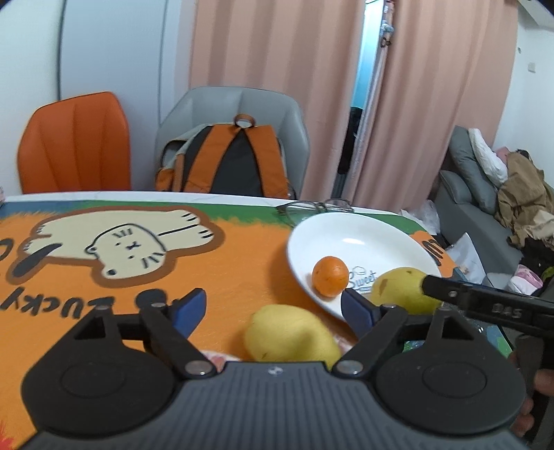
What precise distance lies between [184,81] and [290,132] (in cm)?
71.0

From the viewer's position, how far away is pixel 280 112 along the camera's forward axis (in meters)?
0.726

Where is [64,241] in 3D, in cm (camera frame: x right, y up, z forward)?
(-31.1, -1.6, 28.7)

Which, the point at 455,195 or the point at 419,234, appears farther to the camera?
the point at 455,195

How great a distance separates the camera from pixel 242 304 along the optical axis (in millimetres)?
264

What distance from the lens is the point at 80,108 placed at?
683 millimetres

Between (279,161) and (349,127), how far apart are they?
113.4 cm

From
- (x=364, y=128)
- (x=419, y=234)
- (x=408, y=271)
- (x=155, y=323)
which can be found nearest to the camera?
(x=155, y=323)

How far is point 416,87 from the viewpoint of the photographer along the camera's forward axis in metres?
1.273

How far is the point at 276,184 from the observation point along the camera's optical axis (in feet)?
2.152

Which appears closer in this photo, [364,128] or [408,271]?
[408,271]

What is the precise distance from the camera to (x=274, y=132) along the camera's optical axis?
0.683 m

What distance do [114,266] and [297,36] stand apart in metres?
1.404

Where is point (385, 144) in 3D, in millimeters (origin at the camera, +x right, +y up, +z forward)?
(723, 560, 1499)

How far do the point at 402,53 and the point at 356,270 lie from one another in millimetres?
1528

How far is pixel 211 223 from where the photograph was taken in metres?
0.378

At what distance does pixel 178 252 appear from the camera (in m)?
0.315

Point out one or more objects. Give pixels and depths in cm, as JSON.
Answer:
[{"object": "orange mat", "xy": [235, 263], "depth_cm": 31.4}, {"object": "backpack", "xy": [225, 161], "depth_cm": 64.8}, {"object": "cluttered sofa", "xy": [484, 197], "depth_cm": 141.0}, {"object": "yellow fruit", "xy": [291, 337], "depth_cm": 17.7}, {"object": "small orange", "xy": [330, 276], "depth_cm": 25.2}, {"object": "orange chair", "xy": [74, 142], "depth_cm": 70.9}]
